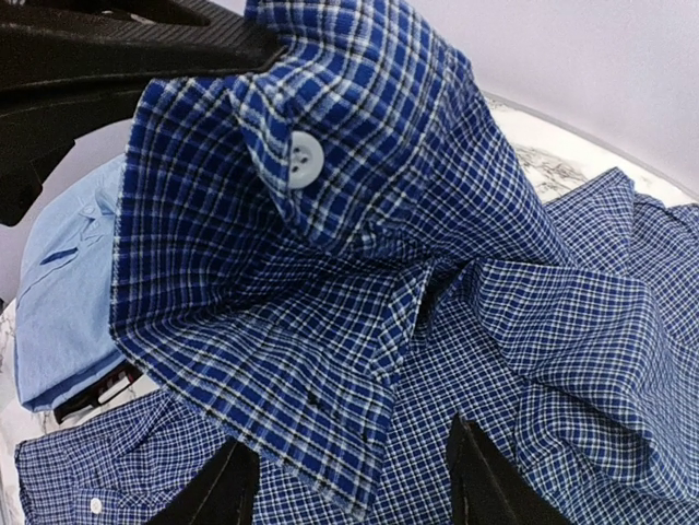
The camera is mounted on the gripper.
Question: Which is nearest the camera out of the surface at (481, 342) and the surface at (438, 143)?
Answer: the surface at (438, 143)

Question: Tell me the distance from the camera to the surface at (237, 312). A rough figure will do.
Answer: 0.10 meters

Question: Of the surface at (189, 245) and the surface at (103, 288), is the latter farther from the camera? Answer yes or no.
Answer: yes

Question: Is the surface at (54, 447) out past 0.5 meters from the camera? Answer yes or no.
Answer: no

Question: The surface at (289, 170) is how far from the camera? A rough figure will do.
Answer: 0.07 meters

Question: Please determine how far apart the surface at (54, 447) and the surface at (103, 288) are. A rough figure will do.
Answer: 0.15 meters

